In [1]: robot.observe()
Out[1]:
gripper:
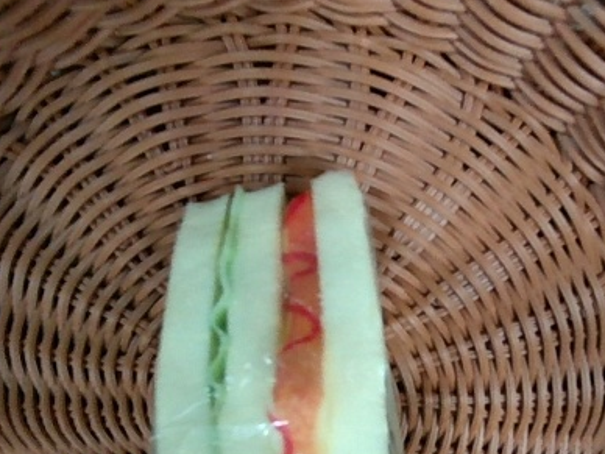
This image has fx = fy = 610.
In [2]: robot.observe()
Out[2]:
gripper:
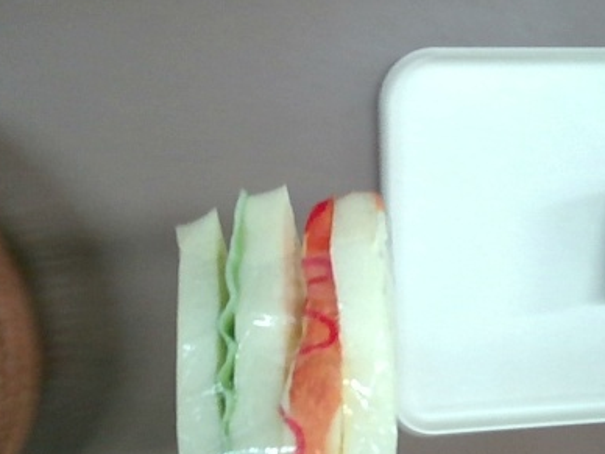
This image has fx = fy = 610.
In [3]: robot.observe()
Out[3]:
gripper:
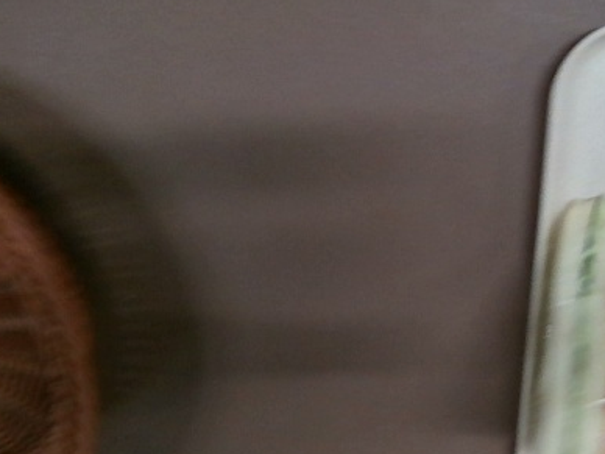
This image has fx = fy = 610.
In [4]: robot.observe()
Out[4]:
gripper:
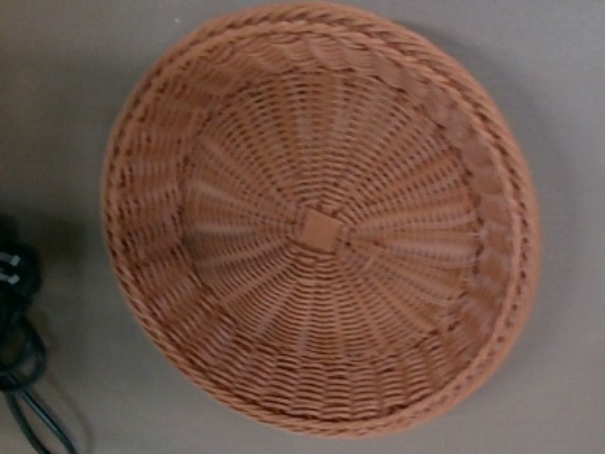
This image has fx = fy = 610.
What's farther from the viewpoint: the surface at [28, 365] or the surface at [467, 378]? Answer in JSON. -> {"answer": "surface at [28, 365]"}
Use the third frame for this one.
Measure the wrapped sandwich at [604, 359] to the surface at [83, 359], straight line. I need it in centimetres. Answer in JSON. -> {"answer_cm": 25.0}
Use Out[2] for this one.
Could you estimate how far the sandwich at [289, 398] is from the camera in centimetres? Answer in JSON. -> {"answer_cm": 10.2}
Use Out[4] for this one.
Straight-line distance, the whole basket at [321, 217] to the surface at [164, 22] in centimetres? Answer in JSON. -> {"answer_cm": 16.9}
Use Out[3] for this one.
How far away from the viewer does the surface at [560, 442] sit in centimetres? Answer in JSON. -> {"answer_cm": 27.9}
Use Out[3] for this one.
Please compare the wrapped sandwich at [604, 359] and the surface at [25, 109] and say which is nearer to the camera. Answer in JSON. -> {"answer": "wrapped sandwich at [604, 359]"}
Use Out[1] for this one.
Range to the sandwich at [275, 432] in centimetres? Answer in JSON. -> {"answer_cm": 11.7}
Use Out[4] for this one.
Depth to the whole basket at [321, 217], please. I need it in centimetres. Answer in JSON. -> {"answer_cm": 43.0}
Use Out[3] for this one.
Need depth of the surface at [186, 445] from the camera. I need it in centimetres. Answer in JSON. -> {"answer_cm": 36.8}
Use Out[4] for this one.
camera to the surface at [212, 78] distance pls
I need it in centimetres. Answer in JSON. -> {"answer_cm": 40.6}
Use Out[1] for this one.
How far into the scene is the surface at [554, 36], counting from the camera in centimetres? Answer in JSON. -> {"answer_cm": 13.7}
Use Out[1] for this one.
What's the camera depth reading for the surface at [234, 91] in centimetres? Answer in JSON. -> {"answer_cm": 16.8}
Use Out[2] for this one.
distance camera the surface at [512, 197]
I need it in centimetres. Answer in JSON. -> {"answer_cm": 39.8}
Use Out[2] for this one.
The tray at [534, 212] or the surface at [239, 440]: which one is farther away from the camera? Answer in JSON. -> {"answer": "tray at [534, 212]"}
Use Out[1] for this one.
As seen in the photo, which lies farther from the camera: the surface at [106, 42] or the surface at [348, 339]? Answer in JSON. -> {"answer": "surface at [106, 42]"}
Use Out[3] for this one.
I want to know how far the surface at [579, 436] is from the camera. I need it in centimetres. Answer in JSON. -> {"answer_cm": 27.4}
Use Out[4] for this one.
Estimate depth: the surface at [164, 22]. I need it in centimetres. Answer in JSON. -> {"answer_cm": 43.9}
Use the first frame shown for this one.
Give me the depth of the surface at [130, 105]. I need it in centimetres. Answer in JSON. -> {"answer_cm": 17.2}
